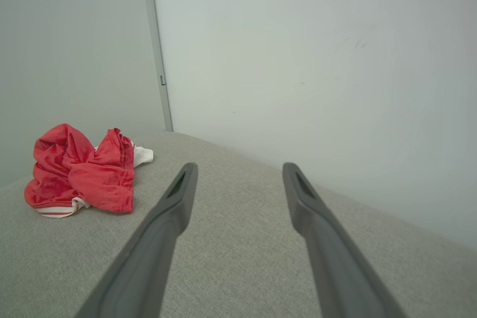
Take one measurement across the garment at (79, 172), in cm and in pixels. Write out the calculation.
Real span ≈ 16.0 cm
Endpoints: (34, 168), (133, 177)
Apparent span = √((133 − 34)² + (177 − 168)²) = 99 px
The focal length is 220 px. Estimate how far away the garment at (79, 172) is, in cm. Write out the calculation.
Depth = focal length × real span / apparent span = 220 × 16.0 / 99 = 35.6 cm
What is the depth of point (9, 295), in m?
0.222
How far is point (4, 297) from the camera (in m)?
0.220
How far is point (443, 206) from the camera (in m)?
0.422
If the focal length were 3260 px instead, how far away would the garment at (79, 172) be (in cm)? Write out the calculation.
Depth = focal length × real span / apparent span = 3260 × 16.0 / 99 = 526.9 cm
